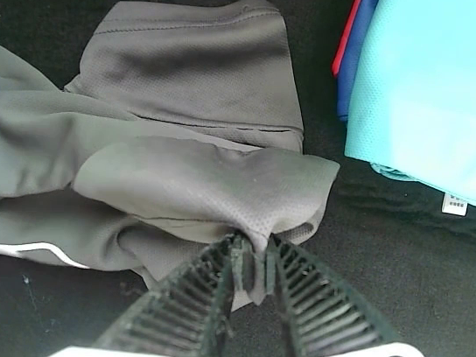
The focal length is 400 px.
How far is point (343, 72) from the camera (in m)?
0.213
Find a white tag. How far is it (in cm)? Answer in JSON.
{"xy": [453, 206], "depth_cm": 22.9}
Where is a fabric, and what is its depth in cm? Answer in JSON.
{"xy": [451, 107], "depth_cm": 19.1}
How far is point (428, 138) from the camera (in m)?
0.189
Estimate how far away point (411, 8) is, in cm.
19.3
